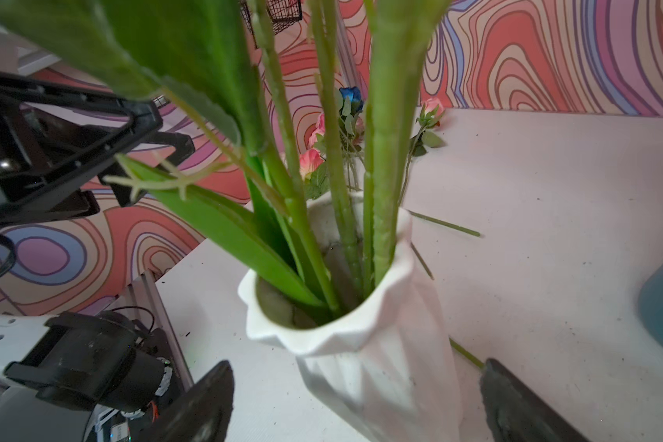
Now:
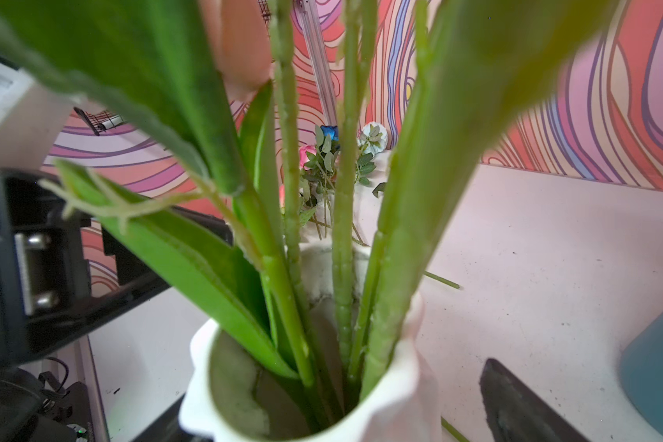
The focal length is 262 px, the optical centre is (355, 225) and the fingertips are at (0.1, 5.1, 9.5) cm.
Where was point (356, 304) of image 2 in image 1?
[359, 242]
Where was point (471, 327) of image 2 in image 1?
[490, 270]
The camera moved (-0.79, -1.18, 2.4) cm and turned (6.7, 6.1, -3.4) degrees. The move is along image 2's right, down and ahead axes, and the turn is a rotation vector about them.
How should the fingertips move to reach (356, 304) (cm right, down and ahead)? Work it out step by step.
Match in image 1: (359, 242)
Lens distortion: small, but non-square pixels can throw off triangulation
Depth by eye ≈ 8.9 cm
Right of the camera ≈ 0.0 cm
Down from the camera ≈ 2.5 cm
From the fingertips = (right, down, depth) − fingertips = (0.0, 2.5, 8.9) − (0.1, 5.1, 9.5) = (-0.1, -2.6, -0.6) cm
Between the fingers? no
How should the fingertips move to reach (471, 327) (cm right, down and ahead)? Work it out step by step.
Match in image 1: (490, 270)
Lens distortion: small, but non-square pixels can throw off triangulation
Depth by eye ≈ 31.4 cm
Right of the camera ≈ 14.0 cm
Down from the camera ≈ 11.4 cm
From the fingertips = (right, down, depth) − fingertips = (14.0, 11.4, 31.4) − (0.1, 5.1, 9.5) = (13.9, 6.3, 21.9) cm
Between the fingers? no
